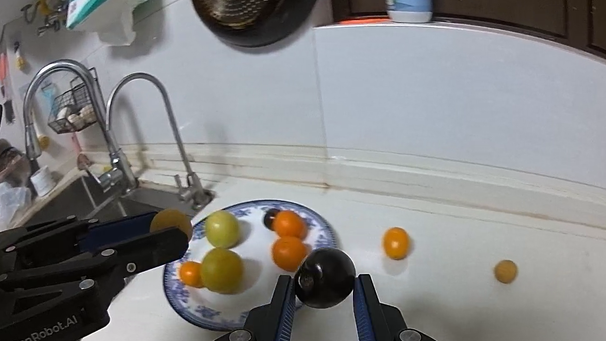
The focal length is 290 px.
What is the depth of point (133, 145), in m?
0.634
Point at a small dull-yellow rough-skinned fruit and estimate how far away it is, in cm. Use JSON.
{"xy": [505, 271], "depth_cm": 25.4}
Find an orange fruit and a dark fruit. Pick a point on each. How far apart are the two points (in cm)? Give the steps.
Orange fruit: at (287, 252), depth ~ 30.3 cm
Dark fruit: at (325, 277), depth ~ 11.1 cm
Offset in the image plane ~ 4.5 cm
Depth offset = 30.3 - 11.1 = 19.2 cm
Straight-line distance = sqrt(offset in the image plane**2 + depth offset**2) = sqrt(4.5**2 + 19.2**2) = 19.7 cm
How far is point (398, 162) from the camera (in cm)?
40.1
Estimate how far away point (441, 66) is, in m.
0.300
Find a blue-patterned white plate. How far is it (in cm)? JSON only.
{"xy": [205, 308], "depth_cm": 26.9}
